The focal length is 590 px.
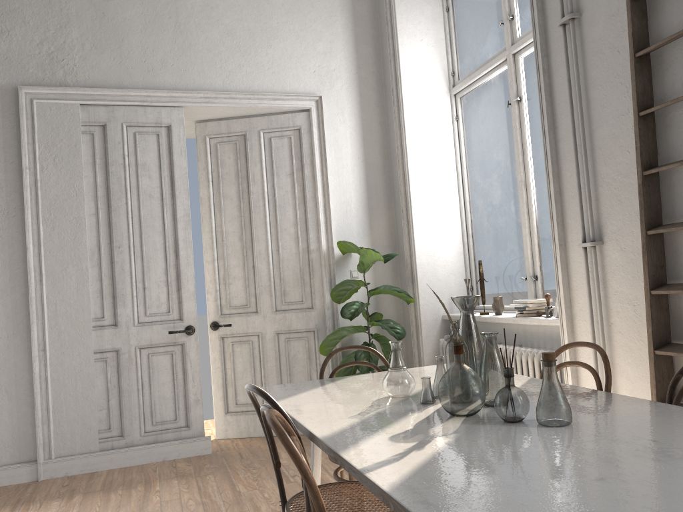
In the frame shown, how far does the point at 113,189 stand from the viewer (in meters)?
4.66

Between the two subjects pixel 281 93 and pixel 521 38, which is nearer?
pixel 521 38

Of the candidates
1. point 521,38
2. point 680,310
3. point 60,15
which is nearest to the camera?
point 680,310

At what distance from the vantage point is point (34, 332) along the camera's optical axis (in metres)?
4.37

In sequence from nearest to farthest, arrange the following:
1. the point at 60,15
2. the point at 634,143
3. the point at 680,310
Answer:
the point at 680,310 → the point at 634,143 → the point at 60,15

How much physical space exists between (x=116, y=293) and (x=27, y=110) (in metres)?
1.53

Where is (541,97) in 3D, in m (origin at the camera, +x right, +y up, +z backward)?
(1.12, 0.92, -3.30)

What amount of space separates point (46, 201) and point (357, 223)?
2.50m

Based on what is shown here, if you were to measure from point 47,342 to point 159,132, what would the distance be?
184cm

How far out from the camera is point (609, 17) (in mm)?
2806

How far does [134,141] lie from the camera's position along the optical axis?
4.75 meters

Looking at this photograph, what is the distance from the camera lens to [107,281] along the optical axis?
461 centimetres

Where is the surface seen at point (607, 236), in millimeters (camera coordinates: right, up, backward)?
(1303, 121, -2900)

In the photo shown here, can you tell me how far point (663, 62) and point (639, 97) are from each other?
17cm

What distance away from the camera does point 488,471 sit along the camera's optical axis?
4.52 feet

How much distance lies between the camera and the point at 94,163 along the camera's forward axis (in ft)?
15.2

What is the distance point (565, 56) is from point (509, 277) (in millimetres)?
1950

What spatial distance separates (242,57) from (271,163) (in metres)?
0.91

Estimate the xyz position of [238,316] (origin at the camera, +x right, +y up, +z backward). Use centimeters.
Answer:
(-90, -48, -517)

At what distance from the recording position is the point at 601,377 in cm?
300

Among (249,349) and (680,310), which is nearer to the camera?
(680,310)

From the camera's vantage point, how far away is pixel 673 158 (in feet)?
8.25
